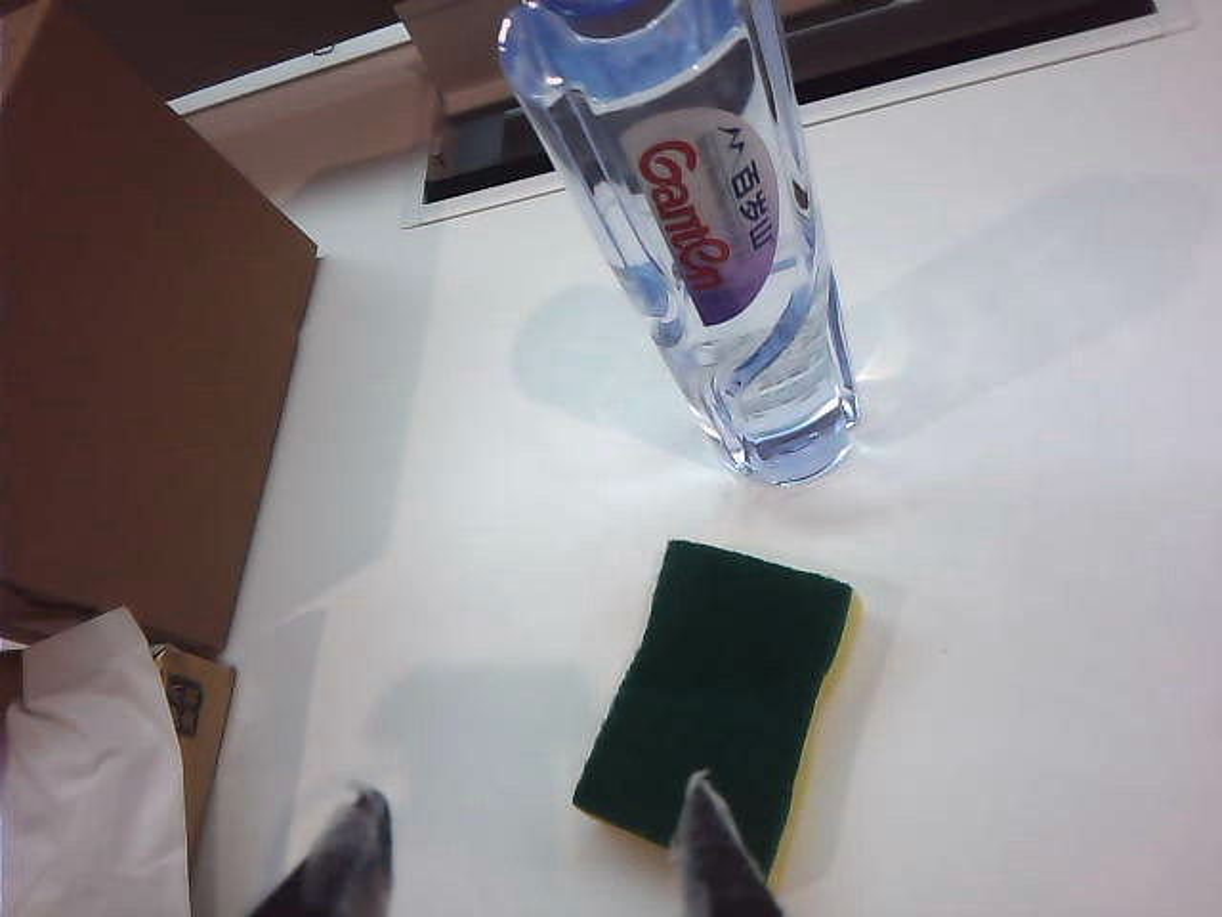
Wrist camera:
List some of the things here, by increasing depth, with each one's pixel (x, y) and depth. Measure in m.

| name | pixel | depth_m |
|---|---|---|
| clear plastic bottle | [673, 127] | 0.187 |
| green sponge | [734, 658] | 0.302 |
| white paper | [92, 788] | 0.327 |
| brown cardboard box | [199, 690] | 0.375 |
| brown cardboard box | [153, 300] | 0.387 |

